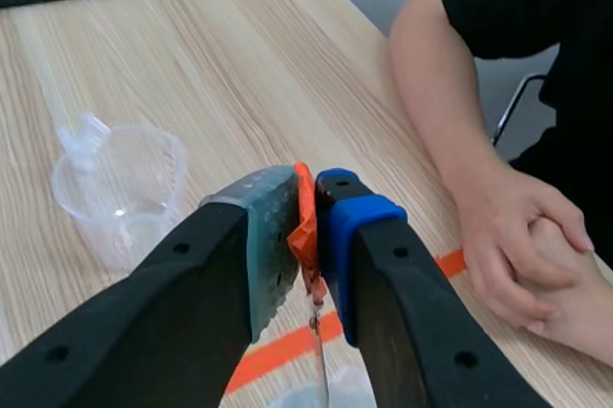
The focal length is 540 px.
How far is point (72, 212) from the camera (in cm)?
36.6
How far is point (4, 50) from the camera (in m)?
0.572
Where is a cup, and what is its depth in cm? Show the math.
Location: (117, 178)
Endpoints: (103, 261), (125, 124)
Span in the image = sqrt((125 - 103)^2 + (261 - 124)^2) = 139 px
Physical span ≈ 10.9 cm
Distance = focal length * physical span / span in the image = 540 * 10.9 / 139 = 42.3 cm
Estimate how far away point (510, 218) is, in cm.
43.4
